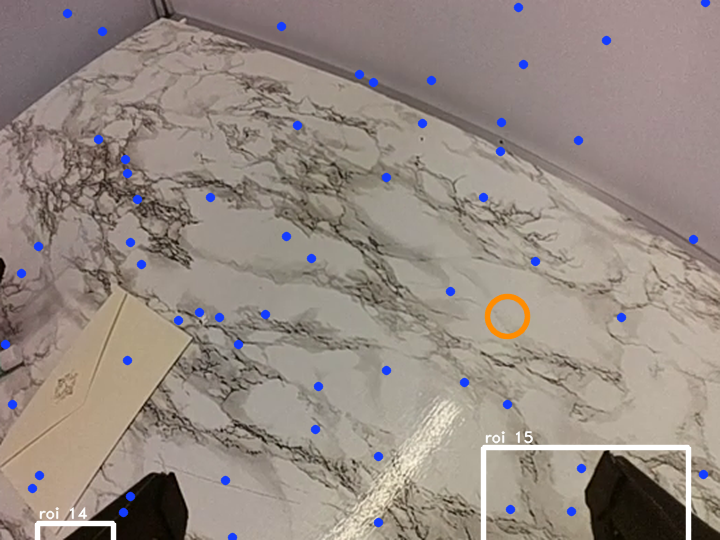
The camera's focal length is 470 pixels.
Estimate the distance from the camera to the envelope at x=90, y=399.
About 36.1 cm.
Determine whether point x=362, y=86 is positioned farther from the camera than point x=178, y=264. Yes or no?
Yes.
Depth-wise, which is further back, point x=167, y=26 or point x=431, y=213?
Point x=167, y=26.
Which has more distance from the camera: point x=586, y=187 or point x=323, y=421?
Point x=586, y=187.
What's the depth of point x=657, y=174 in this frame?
About 40.9 cm.
